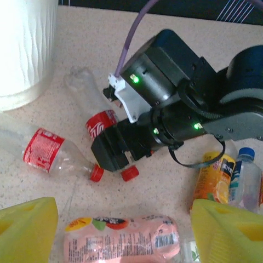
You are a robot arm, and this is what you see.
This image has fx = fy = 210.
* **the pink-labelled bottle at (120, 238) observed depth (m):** 0.295
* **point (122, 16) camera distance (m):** 0.615
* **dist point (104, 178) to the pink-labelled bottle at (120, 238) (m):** 0.117
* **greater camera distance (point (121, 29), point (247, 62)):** point (121, 29)
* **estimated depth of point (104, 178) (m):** 0.388
